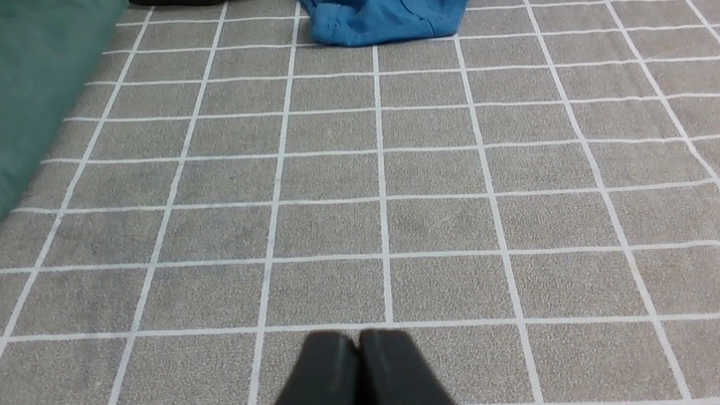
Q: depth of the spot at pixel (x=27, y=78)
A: The camera is 44.4 centimeters from the spot at pixel (x=27, y=78).
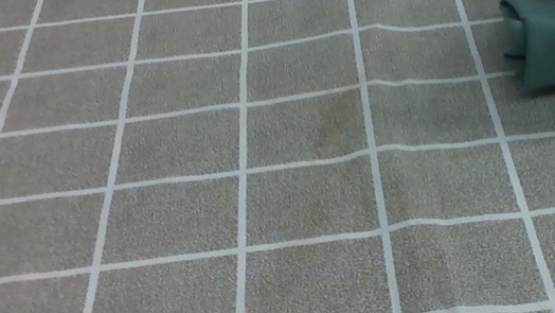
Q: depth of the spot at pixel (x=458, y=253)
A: The camera is 29.9 centimeters from the spot at pixel (x=458, y=253).
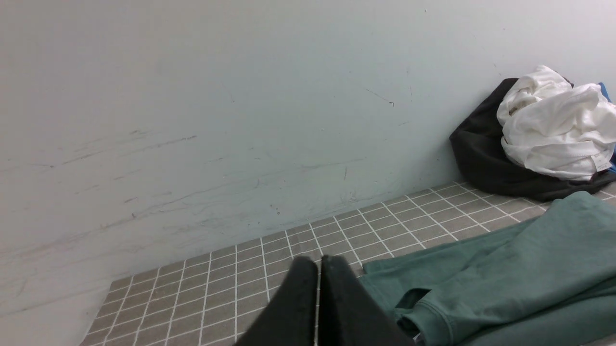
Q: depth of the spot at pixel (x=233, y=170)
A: The camera is 72.2 centimeters from the spot at pixel (x=233, y=170).
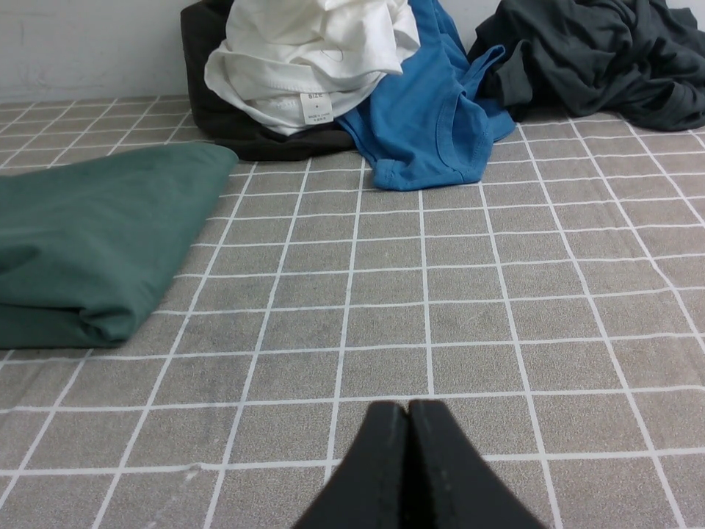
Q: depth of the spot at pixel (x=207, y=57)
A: The camera is 66.1 centimeters from the spot at pixel (x=207, y=57).
